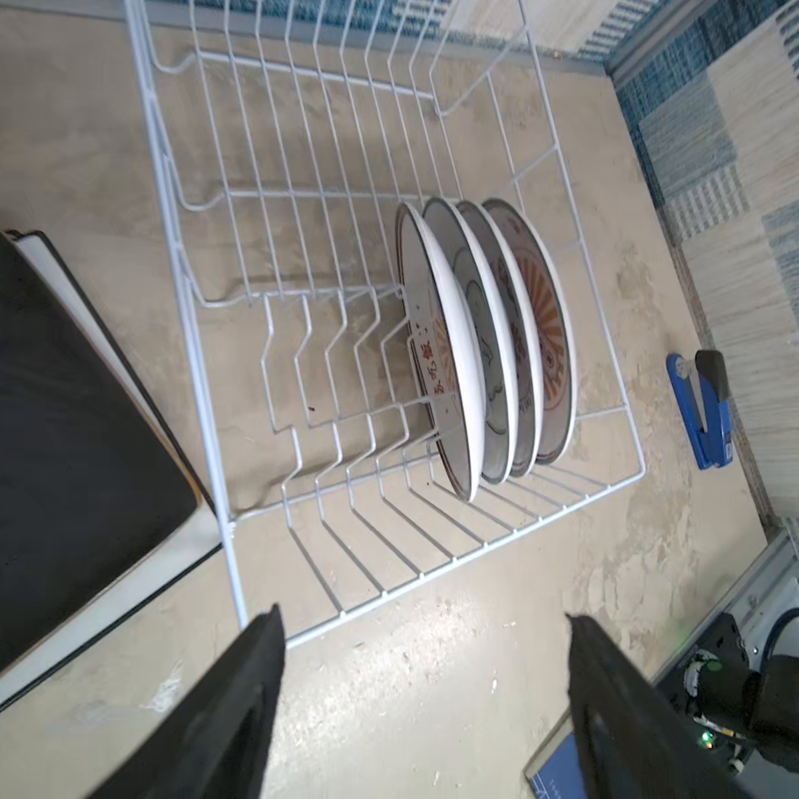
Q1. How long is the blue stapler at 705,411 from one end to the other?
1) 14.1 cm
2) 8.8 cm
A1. 1

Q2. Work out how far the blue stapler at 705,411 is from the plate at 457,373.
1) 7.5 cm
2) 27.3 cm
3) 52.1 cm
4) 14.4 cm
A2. 3

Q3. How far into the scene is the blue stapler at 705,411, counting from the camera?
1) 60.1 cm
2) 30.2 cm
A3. 1

